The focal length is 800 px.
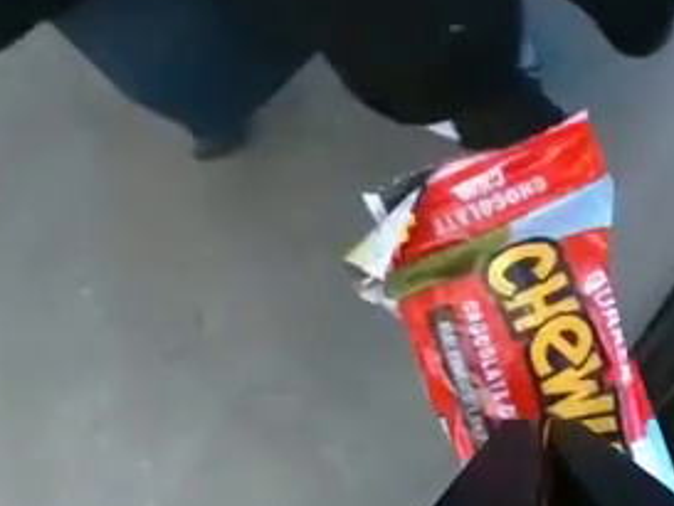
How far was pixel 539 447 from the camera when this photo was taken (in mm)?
92

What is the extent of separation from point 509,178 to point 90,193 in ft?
3.265

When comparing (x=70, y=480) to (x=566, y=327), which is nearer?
(x=566, y=327)

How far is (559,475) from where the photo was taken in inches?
3.33

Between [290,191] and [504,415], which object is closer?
[504,415]

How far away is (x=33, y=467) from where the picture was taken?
106.0 centimetres

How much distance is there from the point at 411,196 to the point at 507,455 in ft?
0.143

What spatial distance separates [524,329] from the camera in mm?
111

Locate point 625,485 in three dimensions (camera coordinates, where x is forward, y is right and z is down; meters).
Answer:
(0.077, 0.030, 0.024)

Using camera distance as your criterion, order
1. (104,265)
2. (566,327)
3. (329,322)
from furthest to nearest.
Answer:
1. (104,265)
2. (329,322)
3. (566,327)

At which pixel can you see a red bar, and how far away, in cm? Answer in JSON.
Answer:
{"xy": [522, 297], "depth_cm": 11.1}

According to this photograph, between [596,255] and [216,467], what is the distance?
931 millimetres

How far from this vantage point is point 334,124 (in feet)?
3.133

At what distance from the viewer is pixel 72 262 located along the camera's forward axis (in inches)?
41.63

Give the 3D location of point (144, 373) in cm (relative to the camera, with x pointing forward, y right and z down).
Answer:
(102.0, -23.0, 15.0)

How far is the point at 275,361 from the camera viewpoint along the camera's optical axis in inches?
38.18

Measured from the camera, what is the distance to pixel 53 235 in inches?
42.06

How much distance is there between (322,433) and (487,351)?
0.861 metres
